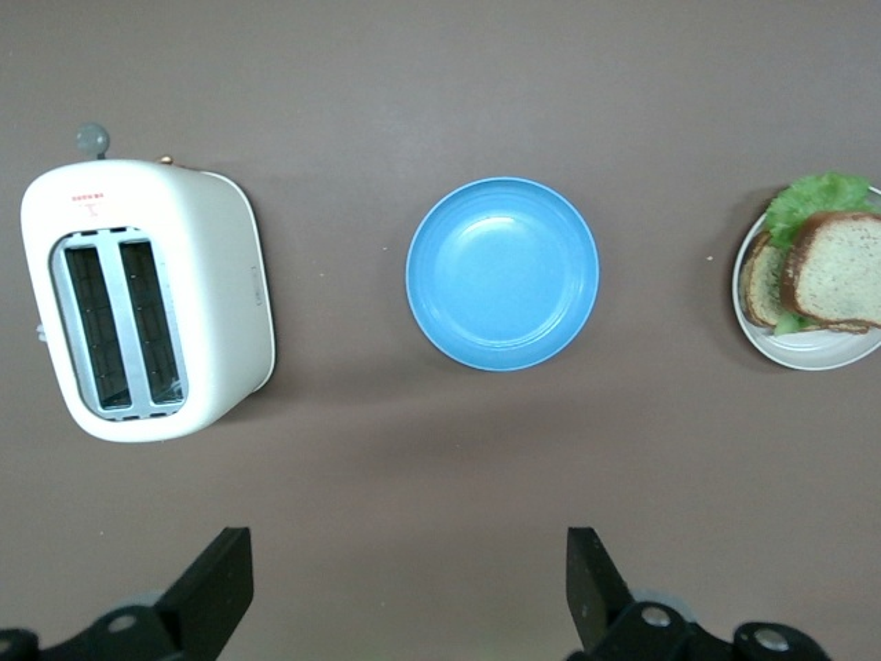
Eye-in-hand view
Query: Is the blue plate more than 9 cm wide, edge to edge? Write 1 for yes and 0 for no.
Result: 1
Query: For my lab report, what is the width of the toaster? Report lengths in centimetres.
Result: 19.2
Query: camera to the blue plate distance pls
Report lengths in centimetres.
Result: 56.1
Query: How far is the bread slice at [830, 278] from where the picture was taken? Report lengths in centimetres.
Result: 51.4
